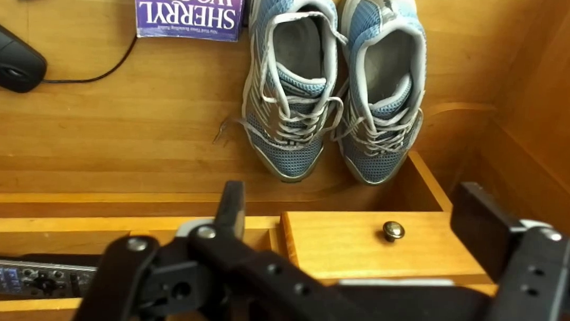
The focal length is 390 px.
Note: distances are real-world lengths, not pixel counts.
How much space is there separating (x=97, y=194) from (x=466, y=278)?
1.580ft

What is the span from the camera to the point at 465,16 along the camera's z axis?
47.1cm

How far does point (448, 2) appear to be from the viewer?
17.95 inches

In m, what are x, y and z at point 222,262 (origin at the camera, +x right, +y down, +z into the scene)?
(-0.016, 0.026, 0.099)

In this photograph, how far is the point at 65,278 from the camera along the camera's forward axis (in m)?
0.375

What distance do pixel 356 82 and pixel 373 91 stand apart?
0.045 meters

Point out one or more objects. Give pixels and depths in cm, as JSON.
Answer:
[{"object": "purple paperback", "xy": [189, 0], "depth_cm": 37.7}]

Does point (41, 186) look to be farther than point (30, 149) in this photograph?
Yes

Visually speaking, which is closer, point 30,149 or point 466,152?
point 30,149

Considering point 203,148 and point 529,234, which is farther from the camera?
point 203,148

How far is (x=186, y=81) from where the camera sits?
468 millimetres

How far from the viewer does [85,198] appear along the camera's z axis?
54.8cm

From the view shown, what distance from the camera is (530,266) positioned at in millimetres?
95

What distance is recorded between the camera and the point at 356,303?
0.282ft

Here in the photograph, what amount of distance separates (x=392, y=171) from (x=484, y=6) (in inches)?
8.97

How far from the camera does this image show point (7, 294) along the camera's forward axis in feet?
1.270

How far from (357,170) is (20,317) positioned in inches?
15.48

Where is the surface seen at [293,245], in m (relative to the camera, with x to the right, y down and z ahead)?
(0.008, 0.080, 0.370)
